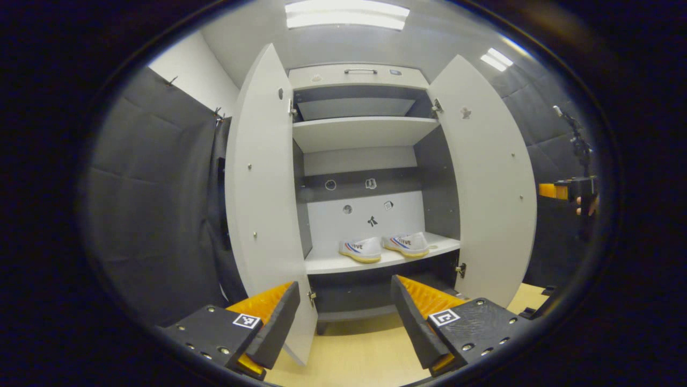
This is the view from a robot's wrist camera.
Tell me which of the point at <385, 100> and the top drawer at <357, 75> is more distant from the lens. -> The point at <385, 100>
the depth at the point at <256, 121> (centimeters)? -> 24 centimeters
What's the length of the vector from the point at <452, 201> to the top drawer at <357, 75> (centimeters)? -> 63 centimeters
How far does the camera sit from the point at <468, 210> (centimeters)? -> 43 centimeters
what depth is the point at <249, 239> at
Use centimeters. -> 20 centimeters
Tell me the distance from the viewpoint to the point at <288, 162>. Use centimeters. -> 44 centimeters
